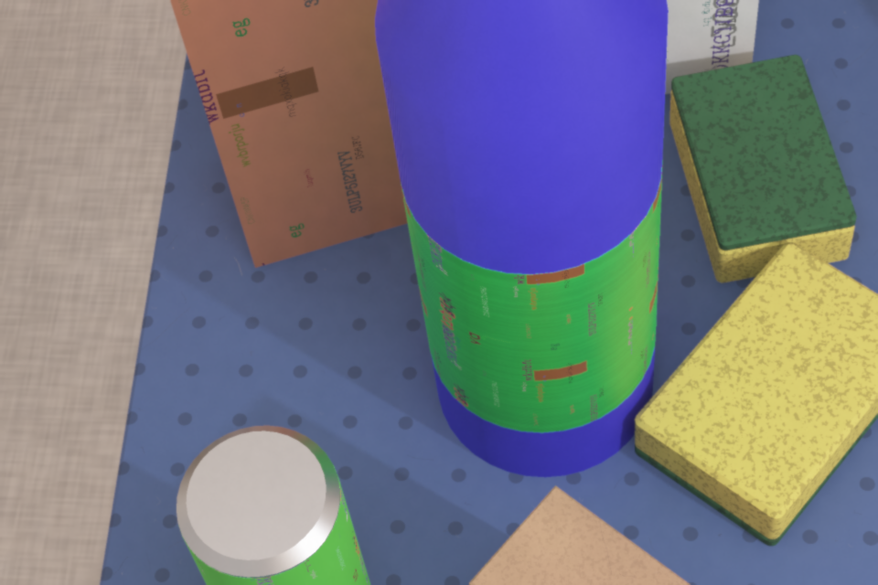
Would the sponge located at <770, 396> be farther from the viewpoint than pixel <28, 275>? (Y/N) N
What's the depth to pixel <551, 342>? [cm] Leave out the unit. 63.7
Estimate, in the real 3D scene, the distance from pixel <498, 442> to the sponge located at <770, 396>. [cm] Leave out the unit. 10.6
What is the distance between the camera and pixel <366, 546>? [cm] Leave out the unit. 72.2
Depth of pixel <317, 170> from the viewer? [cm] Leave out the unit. 74.6
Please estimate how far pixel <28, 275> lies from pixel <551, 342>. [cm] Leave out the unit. 125.8
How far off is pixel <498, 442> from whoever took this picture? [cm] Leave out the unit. 71.3
